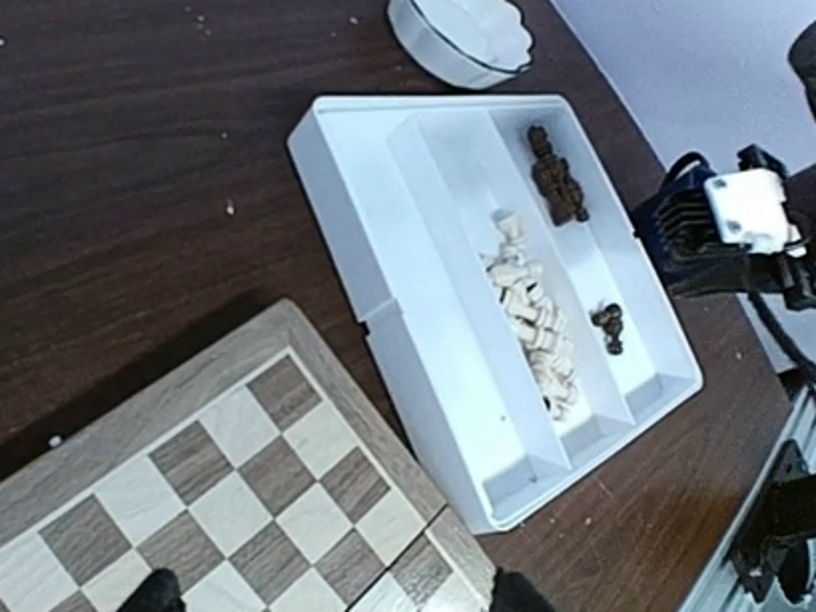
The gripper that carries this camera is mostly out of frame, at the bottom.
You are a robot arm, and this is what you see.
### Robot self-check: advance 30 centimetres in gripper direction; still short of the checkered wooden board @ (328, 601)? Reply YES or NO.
NO

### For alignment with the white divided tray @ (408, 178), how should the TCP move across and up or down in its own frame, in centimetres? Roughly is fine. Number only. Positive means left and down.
(-5, 5)

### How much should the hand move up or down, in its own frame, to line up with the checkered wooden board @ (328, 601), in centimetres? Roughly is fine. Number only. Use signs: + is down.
18

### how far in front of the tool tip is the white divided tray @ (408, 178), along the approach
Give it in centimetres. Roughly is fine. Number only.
38

